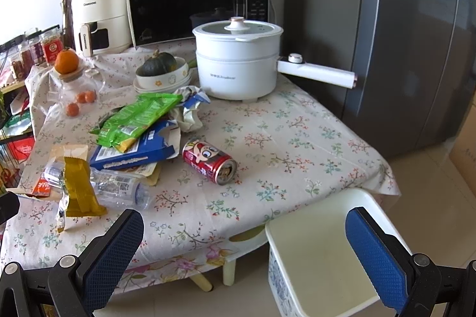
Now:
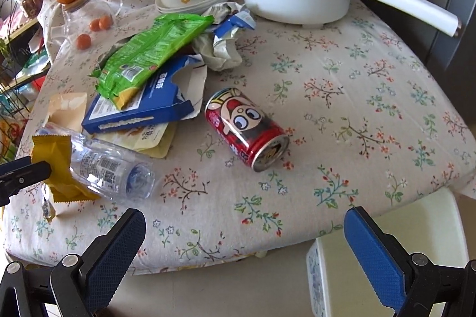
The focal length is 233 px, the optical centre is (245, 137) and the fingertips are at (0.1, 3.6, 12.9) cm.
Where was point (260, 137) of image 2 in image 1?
[218, 160]
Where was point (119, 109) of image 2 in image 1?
[121, 152]
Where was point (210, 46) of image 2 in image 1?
[180, 115]
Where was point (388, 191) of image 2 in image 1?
[307, 189]
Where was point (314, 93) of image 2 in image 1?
[251, 141]
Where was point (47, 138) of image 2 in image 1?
[76, 160]
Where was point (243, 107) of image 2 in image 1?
[207, 146]
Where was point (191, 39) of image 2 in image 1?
[168, 110]
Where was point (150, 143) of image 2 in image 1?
[145, 174]
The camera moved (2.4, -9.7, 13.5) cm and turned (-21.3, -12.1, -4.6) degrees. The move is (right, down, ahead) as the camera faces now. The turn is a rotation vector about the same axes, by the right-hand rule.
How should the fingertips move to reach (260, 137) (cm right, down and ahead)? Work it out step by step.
Same point in image 1: (218, 160)
Lens distortion: small
With the camera's turn undone = (218, 160) rotated by (21.3, 12.1, 4.6) degrees = (270, 71)
Parallax in y = 71 - 137 = -66 px
Pixels from centre = 71 - 137 = -66 px
Depth = (focal length * move down - pixels from centre * move ahead) / parallax = (233 * (-9.7) - (-66) * 13.5) / (-66) = (-2260.1 - (-891)) / (-66) = -1369.1 / (-66) = 20.7 cm
Right of the camera = (x - centre x) * depth / focal length = (260 - 245) * 20.7 / 233 = 1.3 cm
Down from the camera = (y - centre y) * depth / focal length = (137 - 137) * 20.7 / 233 = 0.0 cm
Offset = (right, down, depth) - fingertips = (1.3, 0.0, 20.7) - (0.1, 3.6, 12.9) = (1.2, -3.6, 7.8) cm
Is that point where the fingertips would close? no
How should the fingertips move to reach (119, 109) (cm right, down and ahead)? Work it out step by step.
Same point in image 1: (121, 152)
Lens distortion: noticeable, but triangulation still works here
With the camera's turn undone = (121, 152) rotated by (21.3, 12.1, 4.6) degrees = (177, 57)
Parallax in x = 177 - 119 = 58 px
Pixels from centre = 177 - 245 = -68 px
Depth = (focal length * move right - pixels from centre * move ahead) / parallax = (233 * 2.4 - (-68) * 13.5) / 58 = (559.2 - (-918)) / 58 = 1477.2 / 58 = 25.5 cm
Right of the camera: about -15.5 cm
Down from the camera: about -3.4 cm
Offset = (right, down, depth) - fingertips = (-15.5, -3.4, 25.5) - (0.1, 3.6, 12.9) = (-15.6, -7.0, 12.6) cm
Is that point where the fingertips would close? no
